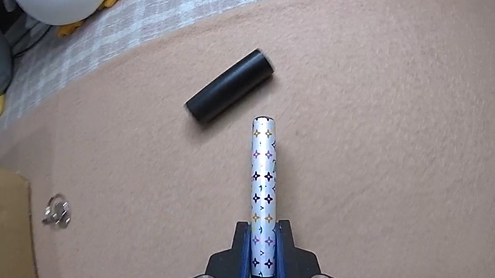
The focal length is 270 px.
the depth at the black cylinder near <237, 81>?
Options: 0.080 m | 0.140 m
0.140 m
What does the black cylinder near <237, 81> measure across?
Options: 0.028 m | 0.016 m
0.016 m
